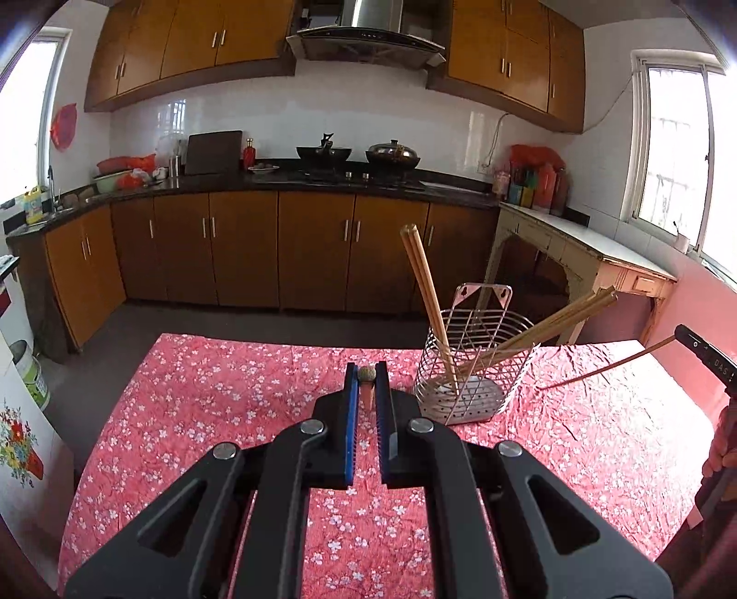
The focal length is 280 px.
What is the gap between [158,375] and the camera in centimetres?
32.5

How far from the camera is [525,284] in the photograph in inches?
49.83

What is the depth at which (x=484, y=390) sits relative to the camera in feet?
1.26

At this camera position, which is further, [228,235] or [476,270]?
[476,270]

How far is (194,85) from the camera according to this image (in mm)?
1258

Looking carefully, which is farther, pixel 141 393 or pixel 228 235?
pixel 228 235

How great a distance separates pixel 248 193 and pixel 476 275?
4.394 ft

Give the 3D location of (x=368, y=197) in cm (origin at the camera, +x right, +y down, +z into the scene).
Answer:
(0.1, -49.6, 133.0)

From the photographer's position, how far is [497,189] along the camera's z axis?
5.911ft

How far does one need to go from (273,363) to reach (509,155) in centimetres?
218.8

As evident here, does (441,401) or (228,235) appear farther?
(228,235)

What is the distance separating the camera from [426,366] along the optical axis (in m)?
0.43

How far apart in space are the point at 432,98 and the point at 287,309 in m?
1.71

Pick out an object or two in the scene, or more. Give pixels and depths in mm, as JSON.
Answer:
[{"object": "table", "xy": [184, 414], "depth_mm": 286}]

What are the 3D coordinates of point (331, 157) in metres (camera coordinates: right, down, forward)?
(-0.195, -0.756, 1.379)

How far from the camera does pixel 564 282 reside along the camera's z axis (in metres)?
1.36

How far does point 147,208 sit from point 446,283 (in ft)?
5.93

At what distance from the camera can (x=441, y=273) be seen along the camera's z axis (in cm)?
158.3
